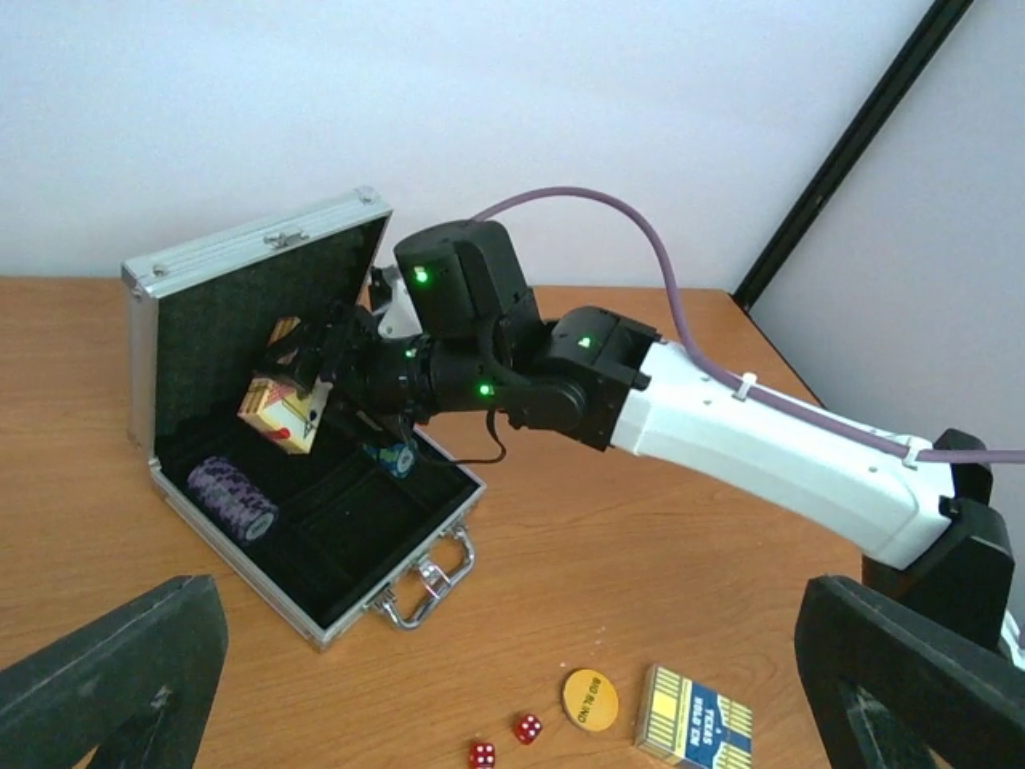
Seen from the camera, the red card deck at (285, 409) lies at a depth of 47.6 centimetres.
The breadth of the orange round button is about 4.9 centimetres.
